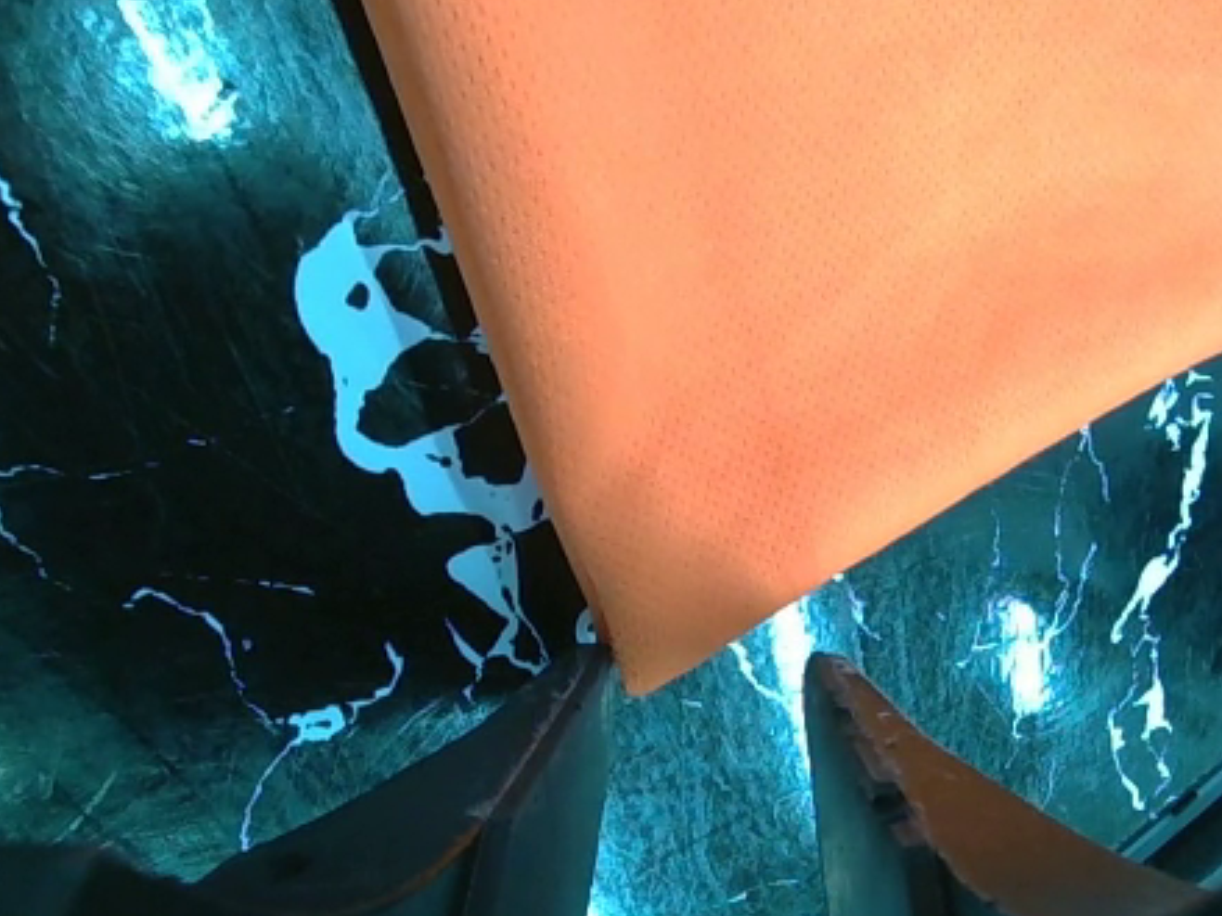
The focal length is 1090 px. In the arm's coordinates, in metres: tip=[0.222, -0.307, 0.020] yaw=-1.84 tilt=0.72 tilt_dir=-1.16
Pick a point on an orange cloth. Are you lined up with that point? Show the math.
Orange cloth: pixel (842, 174)
Going straight down, the gripper lands at: (700, 685)
Offset right in the picture ≈ 0.020 m
Offset up in the picture ≈ 0.066 m
Picture right, in the arm's axes = (cos(yaw), sin(yaw)) = (cos(-1.84), sin(-1.84)) = (-0.266, -0.964)
Picture up, in the arm's axes = (-sin(yaw), cos(yaw)) = (0.964, -0.266)
Move = offset right · picture right + offset up · picture up = 0.020 · (-0.266, -0.964) + 0.066 · (0.964, -0.266) = (0.058, -0.037) m
Goal = tip + move = (0.222, -0.307) + (0.058, -0.037) = (0.280, -0.344) m
Distance to move = √(0.058² + (-0.037)²) = 0.069 m
Lined up (within 0.02 m)? 0.069 ≥ 0.02, so no
